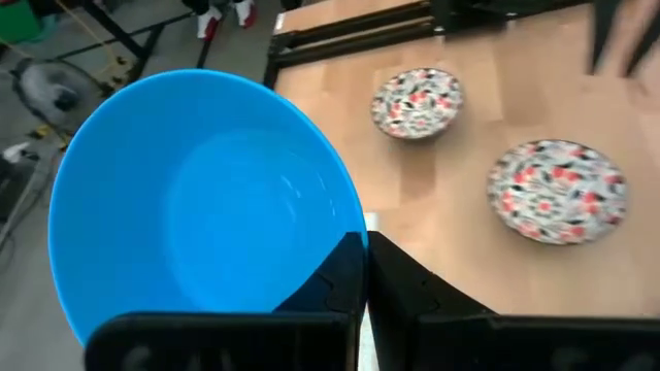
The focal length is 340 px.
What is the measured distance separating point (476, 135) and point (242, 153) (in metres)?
0.402

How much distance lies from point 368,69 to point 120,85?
8.149ft

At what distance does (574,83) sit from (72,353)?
201.8cm

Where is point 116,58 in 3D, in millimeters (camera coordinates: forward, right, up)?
(2597, -1706, 1031)

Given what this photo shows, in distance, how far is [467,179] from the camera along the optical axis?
43.7 cm

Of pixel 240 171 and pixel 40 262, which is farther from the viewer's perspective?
pixel 40 262

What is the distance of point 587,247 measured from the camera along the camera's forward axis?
1.170ft

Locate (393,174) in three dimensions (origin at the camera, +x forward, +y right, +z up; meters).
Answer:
(0.479, 0.086, 0.021)

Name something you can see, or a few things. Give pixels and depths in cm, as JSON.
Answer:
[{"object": "plain blue mini bowl", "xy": [196, 196], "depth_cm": 15.0}]

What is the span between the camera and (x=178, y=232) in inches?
5.97

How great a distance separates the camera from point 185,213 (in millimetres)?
151

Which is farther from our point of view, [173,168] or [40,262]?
[40,262]

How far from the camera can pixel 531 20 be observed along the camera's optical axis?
1.697 feet

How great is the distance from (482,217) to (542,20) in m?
0.343

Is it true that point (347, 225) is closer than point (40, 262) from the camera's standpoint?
Yes

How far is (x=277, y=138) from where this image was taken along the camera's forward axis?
0.137 metres

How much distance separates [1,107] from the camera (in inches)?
111.06

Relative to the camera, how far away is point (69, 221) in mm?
121
